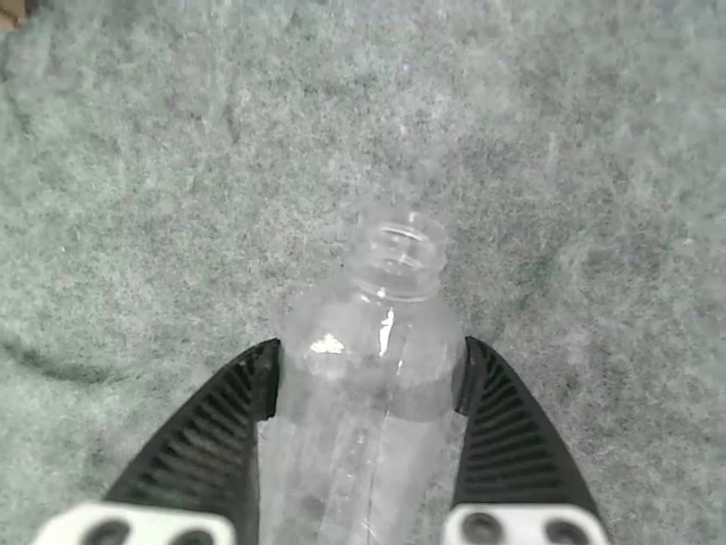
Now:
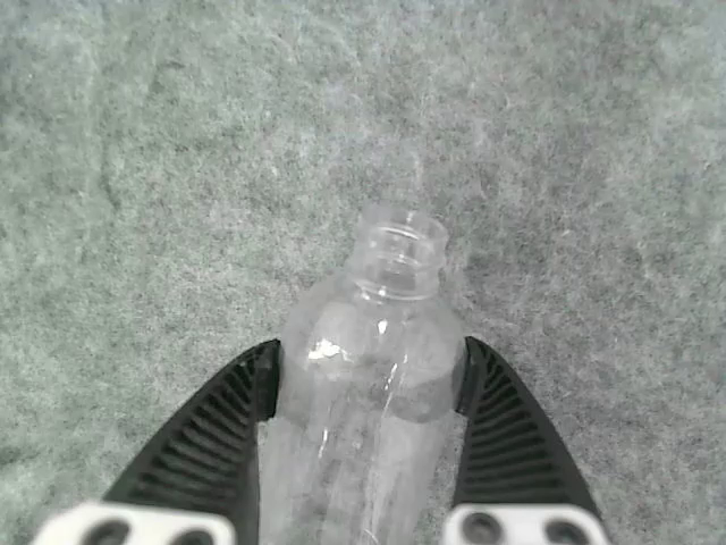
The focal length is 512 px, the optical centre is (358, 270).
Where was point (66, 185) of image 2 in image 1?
[186, 110]
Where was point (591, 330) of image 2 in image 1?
[690, 344]
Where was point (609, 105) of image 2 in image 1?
out of view
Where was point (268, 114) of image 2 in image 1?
[406, 68]
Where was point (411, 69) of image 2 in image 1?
[564, 45]
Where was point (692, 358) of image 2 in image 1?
out of view
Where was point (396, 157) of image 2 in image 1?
[530, 135]
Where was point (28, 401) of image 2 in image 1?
[117, 324]
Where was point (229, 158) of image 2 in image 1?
[358, 109]
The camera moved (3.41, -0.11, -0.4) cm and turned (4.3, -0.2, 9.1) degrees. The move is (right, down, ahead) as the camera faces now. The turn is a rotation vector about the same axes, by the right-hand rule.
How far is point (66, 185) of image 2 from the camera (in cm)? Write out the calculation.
Match in image 1: (186, 110)
Lens distortion: small
Corrected for the turn = (186, 110) rotated by (-4.3, 0.2, -9.1) degrees = (171, 180)
Parallax in x = 171 − 66 = 105 px
Pixels from centre = 171 − 358 = -187 px
Depth = (focal length × move right − pixels from centre × move ahead) ÷ parallax = (512 × 3.41 − (-187) × (-0.4)) ÷ 105 = (1745.92 − 74.8) ÷ 105 = 1671.12 ÷ 105 = 15.9 cm
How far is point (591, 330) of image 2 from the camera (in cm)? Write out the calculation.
Match in image 1: (690, 344)
Lens distortion: small
Corrected for the turn = (690, 344) rotated by (-4.3, 0.2, -9.1) degrees = (707, 329)
Parallax in x = 707 − 591 = 116 px
Pixels from centre = 707 − 358 = 349 px
Depth = (focal length × move right − pixels from centre × move ahead) ÷ parallax = (512 × 3.41 − 349 × (-0.4)) ÷ 116 = (1745.92 − (-139.6)) ÷ 116 = 1885.52 ÷ 116 = 16.3 cm
